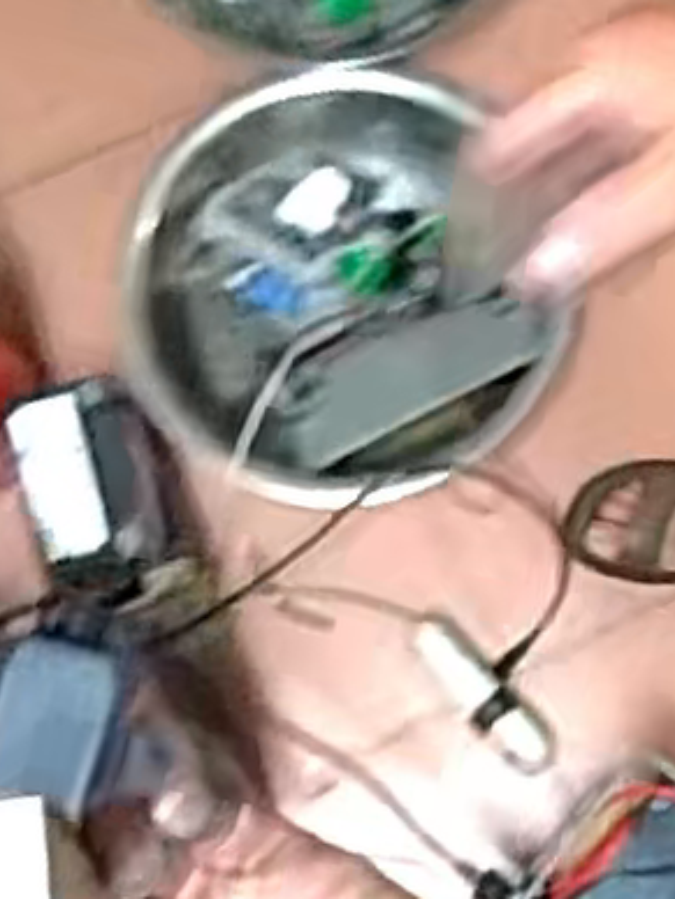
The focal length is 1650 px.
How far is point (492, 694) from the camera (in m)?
1.361
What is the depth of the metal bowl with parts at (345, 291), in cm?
138.3
